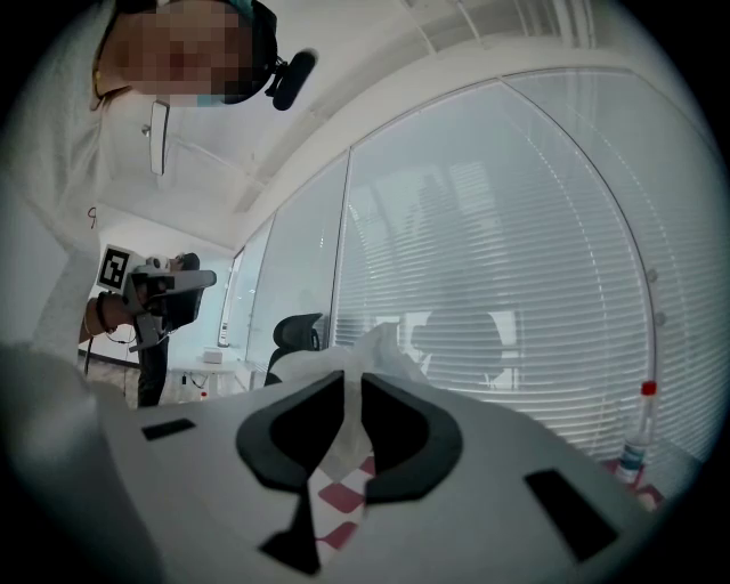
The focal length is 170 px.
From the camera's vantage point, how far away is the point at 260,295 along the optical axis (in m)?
1.405

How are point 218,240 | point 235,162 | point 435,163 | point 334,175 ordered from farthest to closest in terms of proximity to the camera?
point 218,240, point 235,162, point 334,175, point 435,163

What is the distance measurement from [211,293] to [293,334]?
3245 mm

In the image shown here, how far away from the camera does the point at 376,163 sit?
2.754ft

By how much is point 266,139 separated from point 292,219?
1.631 metres

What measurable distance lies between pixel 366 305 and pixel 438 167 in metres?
0.648

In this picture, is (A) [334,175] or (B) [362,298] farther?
(A) [334,175]

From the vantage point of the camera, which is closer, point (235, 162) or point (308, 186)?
point (308, 186)

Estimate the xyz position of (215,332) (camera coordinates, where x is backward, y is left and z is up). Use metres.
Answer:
(-2.767, 2.818, -0.836)

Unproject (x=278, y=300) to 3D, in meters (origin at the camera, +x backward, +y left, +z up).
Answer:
(-1.140, 0.555, -0.074)

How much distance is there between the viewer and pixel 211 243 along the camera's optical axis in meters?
2.636

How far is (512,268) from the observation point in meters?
0.378

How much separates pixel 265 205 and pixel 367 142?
1.813 m

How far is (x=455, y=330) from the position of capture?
445mm

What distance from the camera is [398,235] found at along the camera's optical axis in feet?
2.130

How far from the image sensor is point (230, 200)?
8.516 feet

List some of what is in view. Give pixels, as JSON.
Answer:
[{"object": "tissue", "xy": [355, 358]}]

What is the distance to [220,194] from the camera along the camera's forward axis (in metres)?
2.386
